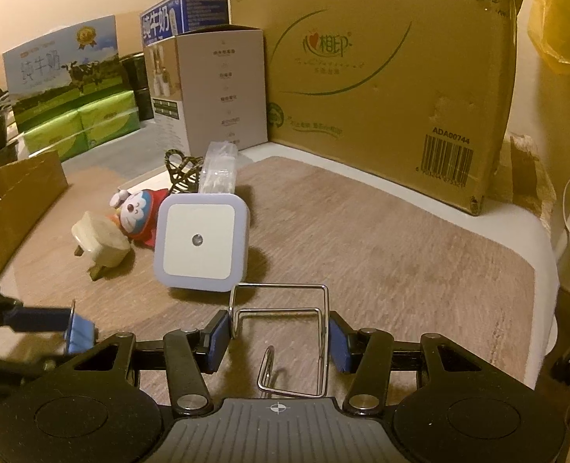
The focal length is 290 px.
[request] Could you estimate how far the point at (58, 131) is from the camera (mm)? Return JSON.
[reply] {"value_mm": 429}
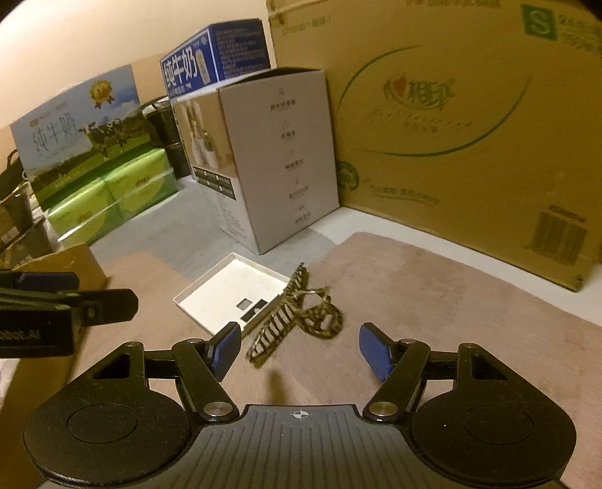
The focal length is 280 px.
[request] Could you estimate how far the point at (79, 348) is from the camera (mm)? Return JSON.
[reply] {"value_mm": 226}
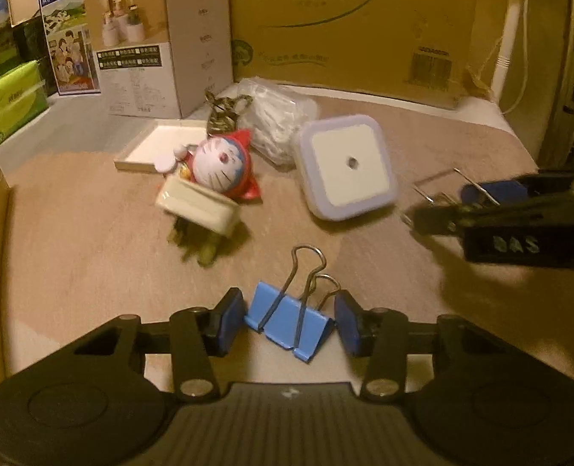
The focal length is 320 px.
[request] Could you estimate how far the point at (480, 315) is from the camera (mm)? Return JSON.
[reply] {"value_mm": 158}
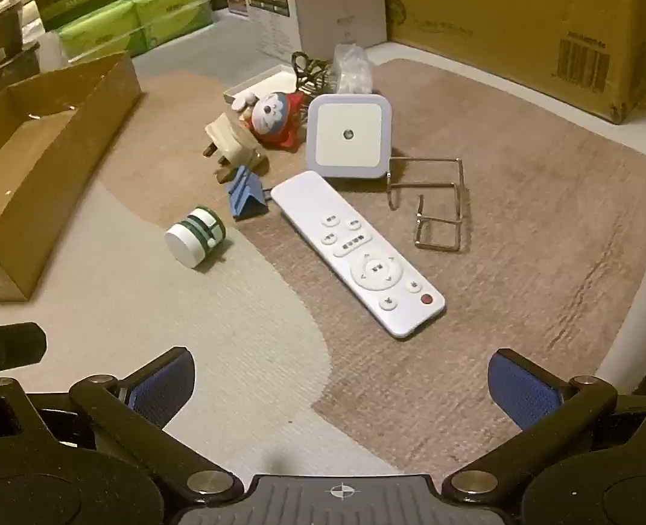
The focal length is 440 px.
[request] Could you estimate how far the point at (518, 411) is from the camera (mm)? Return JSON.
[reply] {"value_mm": 105}
